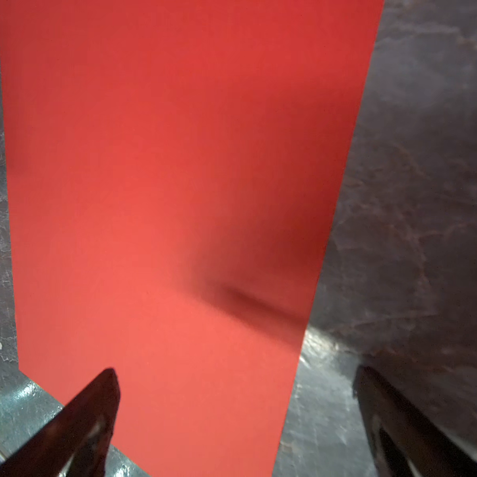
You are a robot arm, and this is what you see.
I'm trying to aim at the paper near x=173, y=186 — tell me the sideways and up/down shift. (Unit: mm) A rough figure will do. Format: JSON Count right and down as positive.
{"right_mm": -30, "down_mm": -51}
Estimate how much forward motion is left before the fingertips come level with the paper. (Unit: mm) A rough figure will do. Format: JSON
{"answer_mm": 56}
